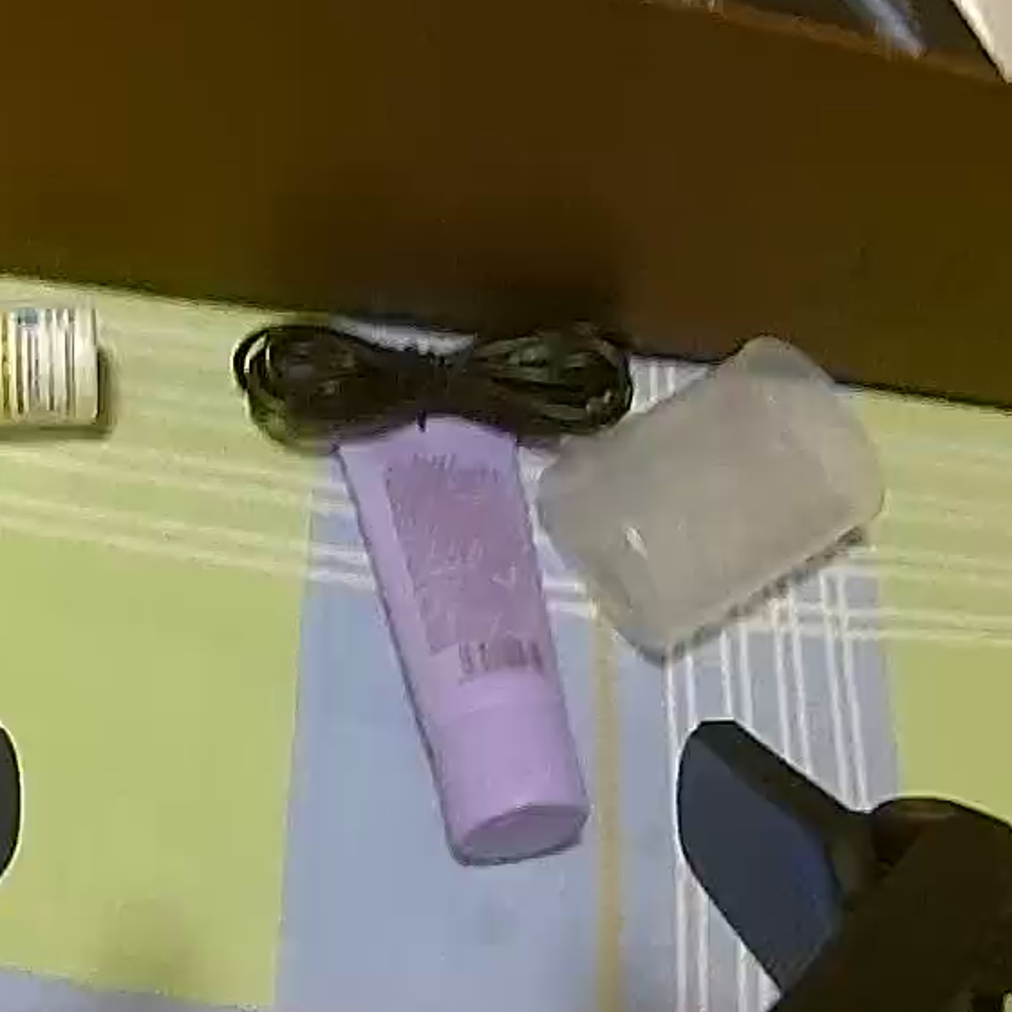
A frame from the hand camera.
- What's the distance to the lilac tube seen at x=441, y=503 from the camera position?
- 30.5 cm.
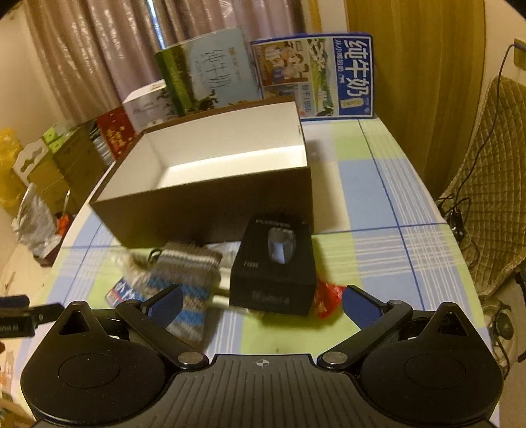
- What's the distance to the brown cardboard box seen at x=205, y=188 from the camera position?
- 28.7 cm.
